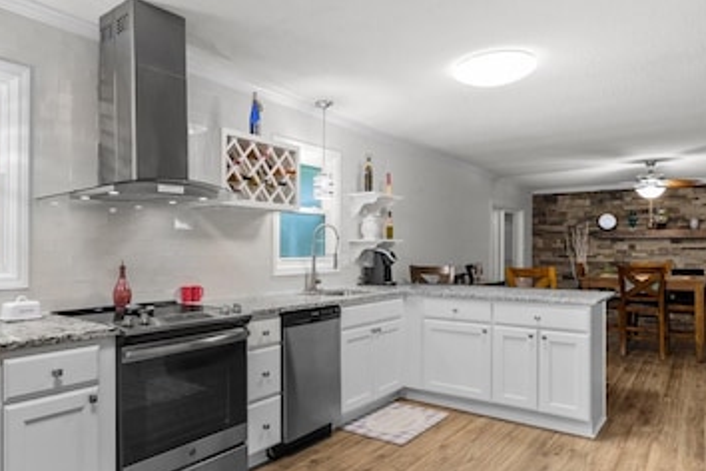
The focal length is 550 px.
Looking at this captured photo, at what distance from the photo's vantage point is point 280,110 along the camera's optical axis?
411cm

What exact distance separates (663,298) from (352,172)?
3964 mm

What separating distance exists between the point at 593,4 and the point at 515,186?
22.2 ft

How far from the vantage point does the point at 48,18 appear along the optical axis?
8.13 ft

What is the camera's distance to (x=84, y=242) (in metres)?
2.64

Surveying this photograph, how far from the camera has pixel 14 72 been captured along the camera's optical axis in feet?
7.72

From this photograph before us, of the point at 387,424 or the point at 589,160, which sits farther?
the point at 589,160

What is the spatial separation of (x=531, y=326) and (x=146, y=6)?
307 centimetres

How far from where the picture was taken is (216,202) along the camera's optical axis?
10.2 feet

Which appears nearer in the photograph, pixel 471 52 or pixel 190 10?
pixel 190 10

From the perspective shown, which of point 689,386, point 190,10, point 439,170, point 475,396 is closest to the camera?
point 190,10

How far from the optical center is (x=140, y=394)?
7.13ft

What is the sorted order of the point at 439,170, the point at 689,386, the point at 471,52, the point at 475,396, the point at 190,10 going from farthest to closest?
1. the point at 439,170
2. the point at 689,386
3. the point at 475,396
4. the point at 471,52
5. the point at 190,10

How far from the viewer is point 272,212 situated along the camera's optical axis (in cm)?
392

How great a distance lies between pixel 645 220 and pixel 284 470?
27.7ft

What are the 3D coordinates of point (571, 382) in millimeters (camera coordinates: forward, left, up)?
(3727, -1338, -925)

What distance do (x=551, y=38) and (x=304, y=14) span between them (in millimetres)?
1399

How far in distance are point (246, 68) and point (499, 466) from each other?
280 cm

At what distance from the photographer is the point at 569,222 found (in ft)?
33.3

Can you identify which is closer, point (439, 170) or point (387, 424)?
point (387, 424)

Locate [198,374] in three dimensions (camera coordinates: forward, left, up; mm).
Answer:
(2428, 718, -637)

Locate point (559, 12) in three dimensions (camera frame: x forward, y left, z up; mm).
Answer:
(2887, -984, 1095)

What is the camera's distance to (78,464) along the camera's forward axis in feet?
6.42
